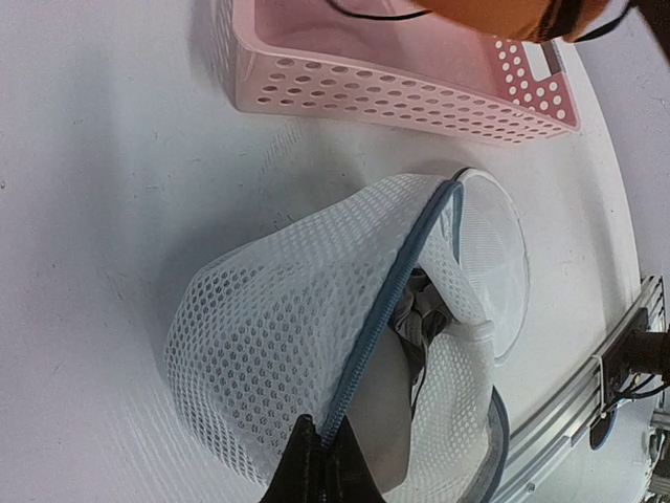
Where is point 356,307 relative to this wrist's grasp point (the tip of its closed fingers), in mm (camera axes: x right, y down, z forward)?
(9, -36, 4)

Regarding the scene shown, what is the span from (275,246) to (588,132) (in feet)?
1.702

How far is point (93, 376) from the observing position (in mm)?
172

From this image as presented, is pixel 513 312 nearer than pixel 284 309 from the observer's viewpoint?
No

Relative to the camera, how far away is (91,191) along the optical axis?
18.3 cm

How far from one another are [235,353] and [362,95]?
167 mm

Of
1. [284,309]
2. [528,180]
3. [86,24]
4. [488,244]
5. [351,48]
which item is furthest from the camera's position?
[528,180]

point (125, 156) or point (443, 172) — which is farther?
point (443, 172)

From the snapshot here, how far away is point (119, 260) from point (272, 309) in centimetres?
12.3

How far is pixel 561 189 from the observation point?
0.359 m

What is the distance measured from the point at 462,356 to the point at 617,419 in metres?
0.475

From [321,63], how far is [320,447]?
163mm

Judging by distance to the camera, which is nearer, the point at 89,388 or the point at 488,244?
the point at 89,388

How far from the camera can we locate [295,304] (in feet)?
0.382

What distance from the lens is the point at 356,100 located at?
0.214 metres

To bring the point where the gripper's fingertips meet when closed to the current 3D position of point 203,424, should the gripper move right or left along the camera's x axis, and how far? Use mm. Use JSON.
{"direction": "left", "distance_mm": 53}

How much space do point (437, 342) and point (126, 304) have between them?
0.586ft

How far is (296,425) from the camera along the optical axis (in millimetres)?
82

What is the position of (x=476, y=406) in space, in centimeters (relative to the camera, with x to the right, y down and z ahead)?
(8.0, 8.5, 16.6)

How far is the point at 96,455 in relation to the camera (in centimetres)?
16.5

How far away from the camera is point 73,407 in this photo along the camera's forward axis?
164 millimetres

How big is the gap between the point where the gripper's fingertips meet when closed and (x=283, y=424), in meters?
0.014

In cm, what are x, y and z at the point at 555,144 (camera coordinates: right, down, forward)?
(28.1, -12.5, 36.6)

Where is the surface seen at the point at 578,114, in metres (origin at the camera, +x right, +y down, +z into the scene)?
(0.227, -0.118, 0.252)

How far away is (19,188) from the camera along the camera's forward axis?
0.163m

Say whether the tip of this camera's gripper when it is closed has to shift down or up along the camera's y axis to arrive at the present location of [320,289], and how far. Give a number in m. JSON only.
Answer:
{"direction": "up", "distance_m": 0.039}

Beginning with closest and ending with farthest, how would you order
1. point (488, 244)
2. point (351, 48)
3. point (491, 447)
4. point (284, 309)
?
point (284, 309), point (491, 447), point (351, 48), point (488, 244)
